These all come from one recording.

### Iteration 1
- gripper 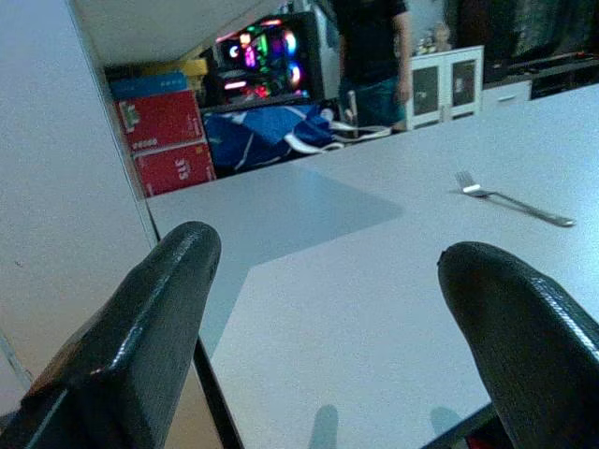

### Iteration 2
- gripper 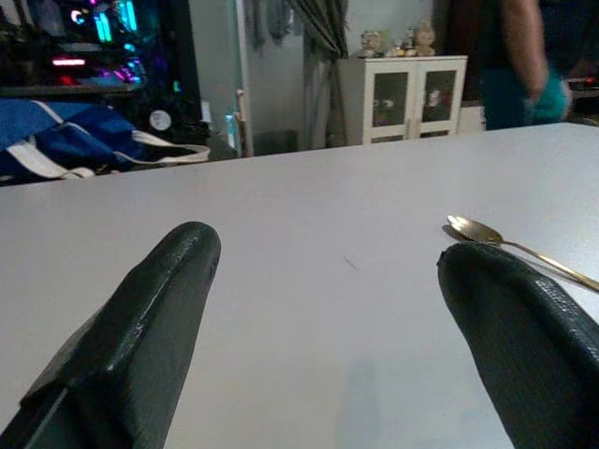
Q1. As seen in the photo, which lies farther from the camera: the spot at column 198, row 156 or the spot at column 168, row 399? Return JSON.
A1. {"result": "spot at column 198, row 156"}

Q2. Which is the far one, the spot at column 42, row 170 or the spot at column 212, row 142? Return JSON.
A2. {"result": "spot at column 212, row 142"}

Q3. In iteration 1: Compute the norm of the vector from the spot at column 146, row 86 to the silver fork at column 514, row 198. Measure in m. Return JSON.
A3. {"result_m": 0.721}

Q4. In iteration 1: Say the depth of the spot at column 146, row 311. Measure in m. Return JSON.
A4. {"result_m": 0.065}

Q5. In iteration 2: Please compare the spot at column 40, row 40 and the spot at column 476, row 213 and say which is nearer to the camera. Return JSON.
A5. {"result": "spot at column 476, row 213"}

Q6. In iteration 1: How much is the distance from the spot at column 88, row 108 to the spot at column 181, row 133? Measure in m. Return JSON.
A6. {"result_m": 0.670}

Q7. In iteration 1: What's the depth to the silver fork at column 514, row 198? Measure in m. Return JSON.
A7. {"result_m": 0.515}

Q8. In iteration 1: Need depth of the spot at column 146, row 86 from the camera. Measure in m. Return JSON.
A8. {"result_m": 0.801}

